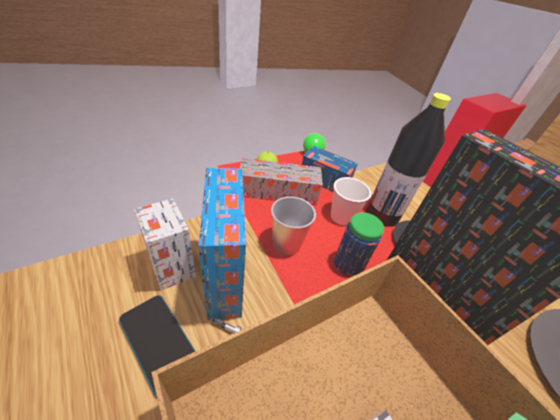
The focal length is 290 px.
Q1. Which has the lower depth value, the point at column 172, row 219 or the box seen at column 280, row 180?
A: the point at column 172, row 219
B: the box seen at column 280, row 180
A1. A

Q2. Which has the lower depth value, the cup seen at column 346, row 206 or the point at column 332, row 330?
A: the point at column 332, row 330
B: the cup seen at column 346, row 206
A2. A

Q3. Which has the lower depth value, the point at column 136, row 154 or the point at column 416, row 398?
A: the point at column 136, row 154
B: the point at column 416, row 398
A3. B

Q4. Which has the lower depth value, the point at column 331, row 160 or the point at column 390, row 178?
A: the point at column 331, row 160
B: the point at column 390, row 178
A4. B

Q5. Estimate the distance from the camera to the point at column 222, row 220.
A: 39.5 centimetres
B: 86.8 centimetres
A5. A

